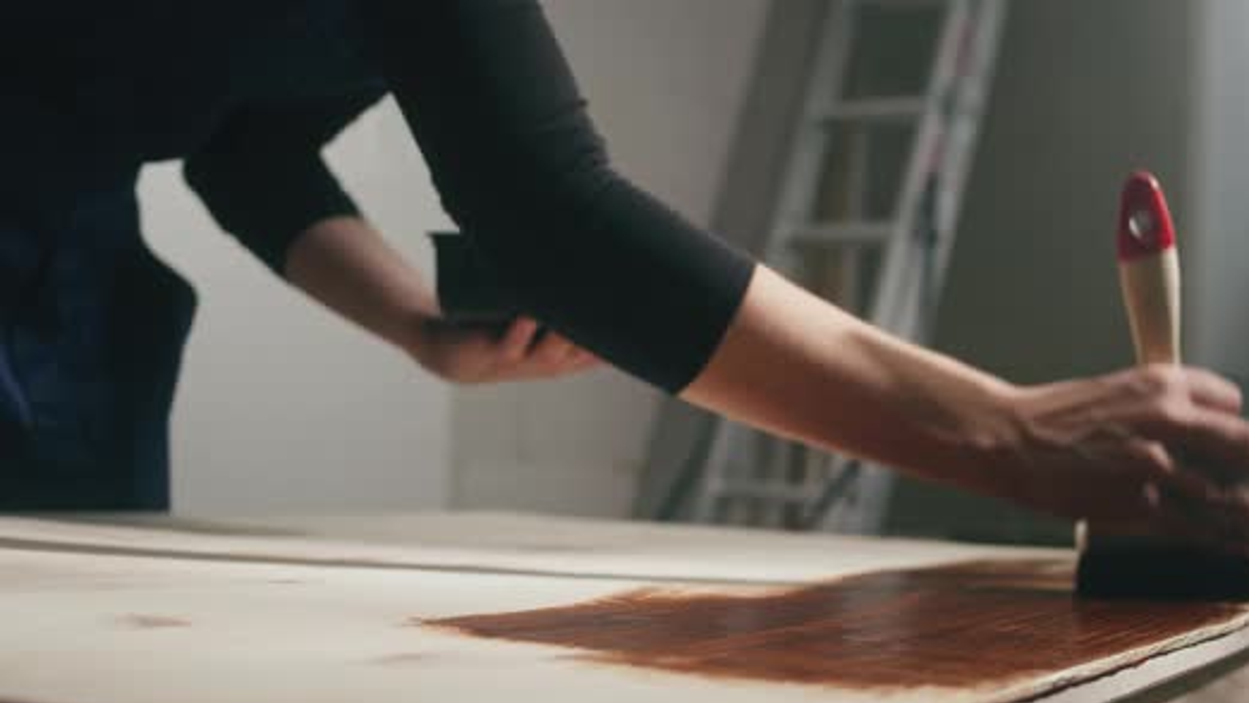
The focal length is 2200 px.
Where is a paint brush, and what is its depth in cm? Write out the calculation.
Pixel: (1159, 345)
Opposite edges: (1140, 173), (1173, 598)
Size in pixels = √((1173 - 1140)² + (598 - 173)²) = 426 px
Physical size ≈ 20.6 cm
Distance from the camera = focal length × physical size / size in pixels = 2200 × 20.6 / 426 = 106.4 cm
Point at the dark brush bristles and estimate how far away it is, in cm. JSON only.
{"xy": [1173, 575], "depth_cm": 104.5}
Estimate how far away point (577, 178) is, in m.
1.051
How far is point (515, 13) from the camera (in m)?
1.058
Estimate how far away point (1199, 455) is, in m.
1.098
